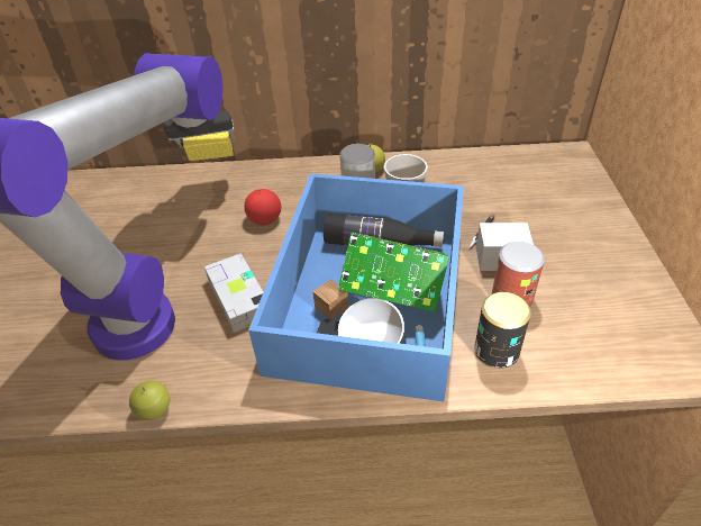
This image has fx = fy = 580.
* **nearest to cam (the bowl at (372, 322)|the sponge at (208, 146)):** The bowl
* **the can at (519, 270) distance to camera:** 0.95 m
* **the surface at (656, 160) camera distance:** 1.10 m
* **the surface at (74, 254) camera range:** 0.80 m
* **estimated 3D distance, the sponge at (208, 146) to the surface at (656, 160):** 0.89 m
